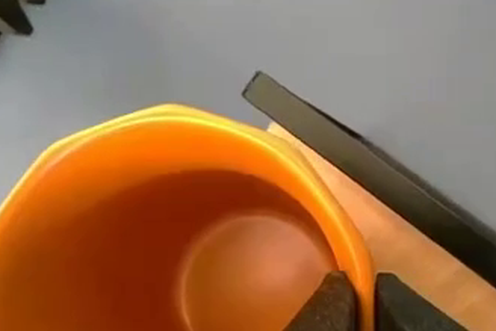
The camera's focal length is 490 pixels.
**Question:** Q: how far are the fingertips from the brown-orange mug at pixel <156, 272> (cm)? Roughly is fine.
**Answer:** 7

